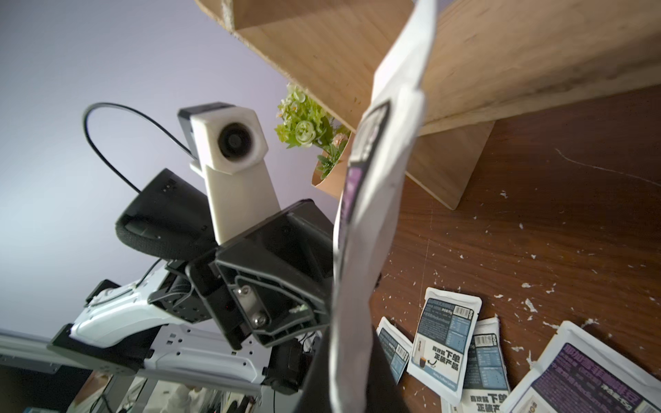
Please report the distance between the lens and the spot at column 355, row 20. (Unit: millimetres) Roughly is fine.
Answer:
315 millimetres
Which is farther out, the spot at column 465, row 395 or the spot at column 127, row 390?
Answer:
the spot at column 127, row 390
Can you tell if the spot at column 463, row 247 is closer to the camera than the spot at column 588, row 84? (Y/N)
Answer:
N
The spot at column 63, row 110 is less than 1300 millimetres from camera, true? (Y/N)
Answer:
Y
